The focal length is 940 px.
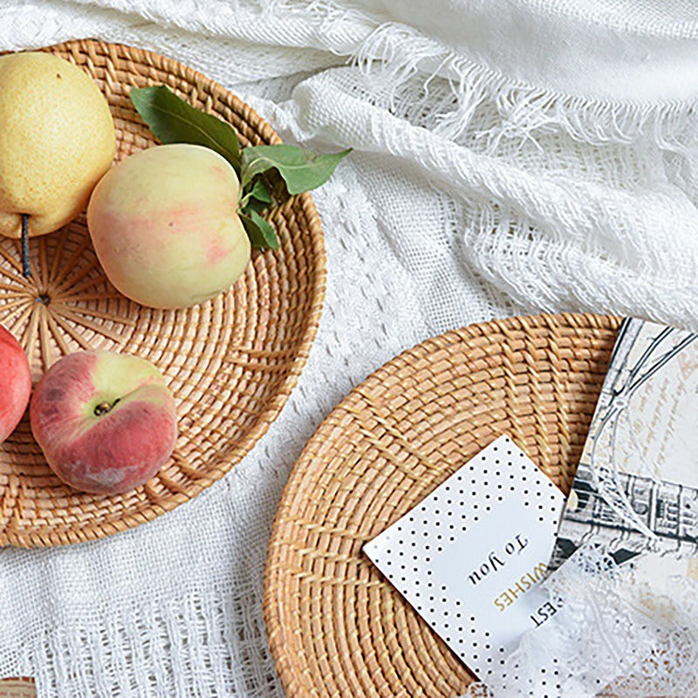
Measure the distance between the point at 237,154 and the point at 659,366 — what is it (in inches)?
13.4

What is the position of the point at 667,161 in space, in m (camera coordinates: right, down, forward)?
(0.25, -0.15, 0.74)

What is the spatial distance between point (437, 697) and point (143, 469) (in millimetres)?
243

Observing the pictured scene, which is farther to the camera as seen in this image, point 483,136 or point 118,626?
point 483,136

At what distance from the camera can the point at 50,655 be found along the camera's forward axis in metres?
0.63

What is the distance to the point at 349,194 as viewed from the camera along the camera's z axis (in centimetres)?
75

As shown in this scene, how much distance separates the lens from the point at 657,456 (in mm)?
651

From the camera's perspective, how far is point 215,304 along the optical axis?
2.31 ft

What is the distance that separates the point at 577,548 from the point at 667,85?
35 cm

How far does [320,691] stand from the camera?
0.60m

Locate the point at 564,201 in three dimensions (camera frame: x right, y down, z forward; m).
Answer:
(0.16, -0.11, 0.71)

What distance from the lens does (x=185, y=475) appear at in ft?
2.13

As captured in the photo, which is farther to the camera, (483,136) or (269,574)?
(483,136)

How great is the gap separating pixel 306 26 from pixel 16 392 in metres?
0.36

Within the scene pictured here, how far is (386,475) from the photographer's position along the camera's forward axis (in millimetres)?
656

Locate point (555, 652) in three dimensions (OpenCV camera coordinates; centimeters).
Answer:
(13, 19, 60)

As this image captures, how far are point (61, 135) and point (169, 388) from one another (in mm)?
190

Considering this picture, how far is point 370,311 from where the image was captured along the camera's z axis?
73 centimetres

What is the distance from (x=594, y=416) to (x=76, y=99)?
420 mm

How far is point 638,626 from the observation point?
23.7 inches
